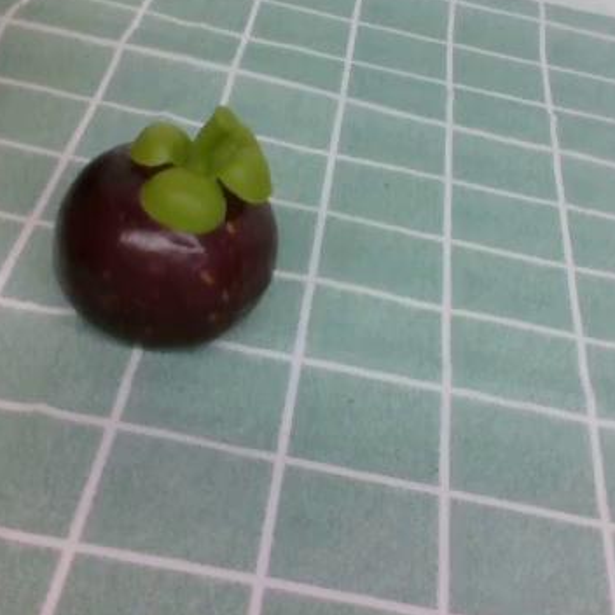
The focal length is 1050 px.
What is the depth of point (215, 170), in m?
0.300
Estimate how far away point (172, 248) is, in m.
0.292
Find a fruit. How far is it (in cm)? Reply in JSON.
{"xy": [166, 226], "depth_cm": 29.1}
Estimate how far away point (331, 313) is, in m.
0.352
